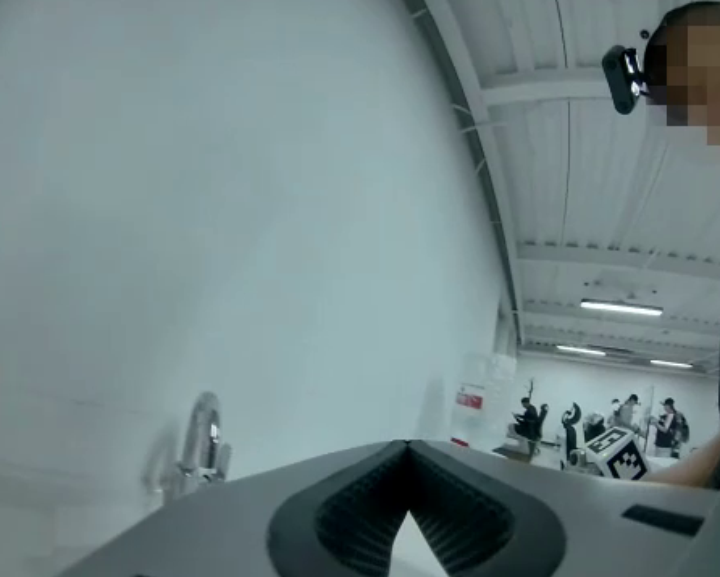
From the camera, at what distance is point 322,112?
0.63 m

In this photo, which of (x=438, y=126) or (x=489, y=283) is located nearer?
(x=438, y=126)

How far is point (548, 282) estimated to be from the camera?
3.04 m

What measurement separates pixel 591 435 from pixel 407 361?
10.840ft

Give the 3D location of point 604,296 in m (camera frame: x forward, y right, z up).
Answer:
(2.667, 3.759, 0.008)

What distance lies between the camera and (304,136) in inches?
23.42

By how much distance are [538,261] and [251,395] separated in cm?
306.8

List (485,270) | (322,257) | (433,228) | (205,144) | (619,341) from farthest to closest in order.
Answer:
1. (619,341)
2. (485,270)
3. (433,228)
4. (322,257)
5. (205,144)

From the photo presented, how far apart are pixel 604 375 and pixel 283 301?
7.04m

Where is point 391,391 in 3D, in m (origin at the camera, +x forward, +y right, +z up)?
(0.922, 0.119, -0.417)

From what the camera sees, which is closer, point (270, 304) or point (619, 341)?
point (270, 304)

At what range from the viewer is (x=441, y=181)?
124.4 centimetres

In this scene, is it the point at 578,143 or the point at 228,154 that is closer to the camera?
the point at 228,154

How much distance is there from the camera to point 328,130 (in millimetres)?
650

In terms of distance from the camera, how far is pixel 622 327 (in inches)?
121.37

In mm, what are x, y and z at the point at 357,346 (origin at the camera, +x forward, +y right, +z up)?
(770, -11, -186)

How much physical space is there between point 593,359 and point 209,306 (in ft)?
23.52

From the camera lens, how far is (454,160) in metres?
1.40

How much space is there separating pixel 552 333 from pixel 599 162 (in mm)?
4911

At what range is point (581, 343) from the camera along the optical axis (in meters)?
4.17

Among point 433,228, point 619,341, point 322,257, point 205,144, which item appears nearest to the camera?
point 205,144

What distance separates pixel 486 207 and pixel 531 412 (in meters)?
4.49

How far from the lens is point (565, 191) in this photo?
1662mm
